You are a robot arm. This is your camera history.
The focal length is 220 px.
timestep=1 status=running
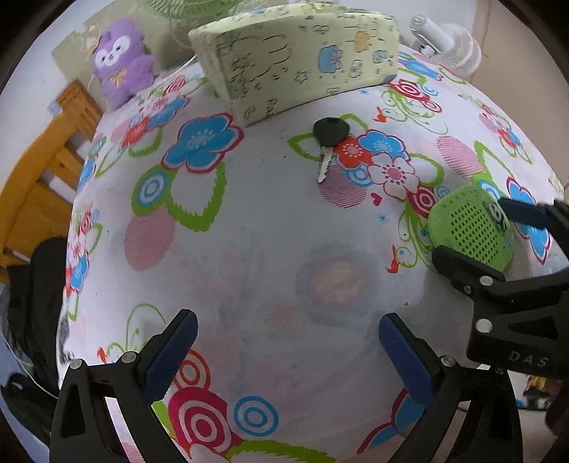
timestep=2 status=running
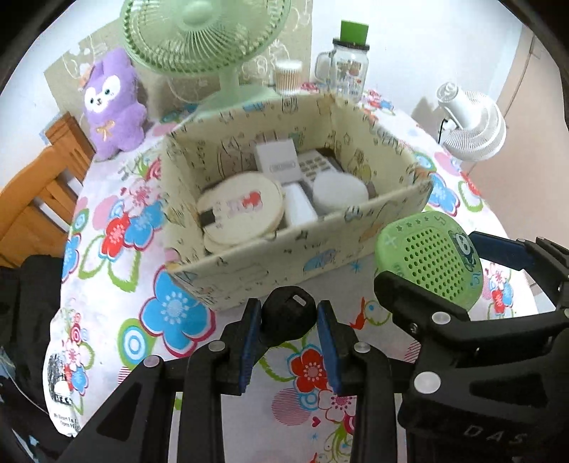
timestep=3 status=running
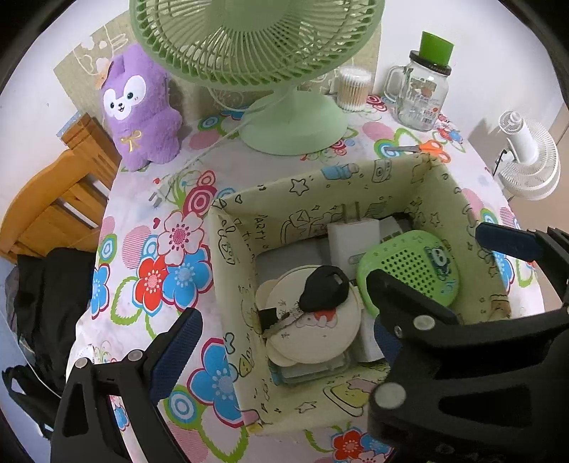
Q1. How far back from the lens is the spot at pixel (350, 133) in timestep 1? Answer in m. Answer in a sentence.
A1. Looking through the camera, the spot at pixel (350, 133) in timestep 1 is about 0.163 metres away.

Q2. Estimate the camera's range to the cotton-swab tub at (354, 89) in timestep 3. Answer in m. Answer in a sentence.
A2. The cotton-swab tub at (354, 89) in timestep 3 is at a depth of 0.280 metres.

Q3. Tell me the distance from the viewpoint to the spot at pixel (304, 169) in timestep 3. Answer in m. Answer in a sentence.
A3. The distance from the camera to the spot at pixel (304, 169) in timestep 3 comes out to 0.270 metres.

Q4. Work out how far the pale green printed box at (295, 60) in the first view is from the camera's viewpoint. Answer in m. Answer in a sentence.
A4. The range from the camera to the pale green printed box at (295, 60) in the first view is 0.132 metres.

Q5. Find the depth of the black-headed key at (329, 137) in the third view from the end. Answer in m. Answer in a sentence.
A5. Measured from the camera, the black-headed key at (329, 137) in the third view from the end is 0.158 metres away.

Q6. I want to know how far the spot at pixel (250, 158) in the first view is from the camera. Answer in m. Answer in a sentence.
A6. The camera is separated from the spot at pixel (250, 158) in the first view by 0.164 metres.

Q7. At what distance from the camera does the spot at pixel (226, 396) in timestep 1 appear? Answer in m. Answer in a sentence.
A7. The spot at pixel (226, 396) in timestep 1 is at a depth of 0.104 metres.

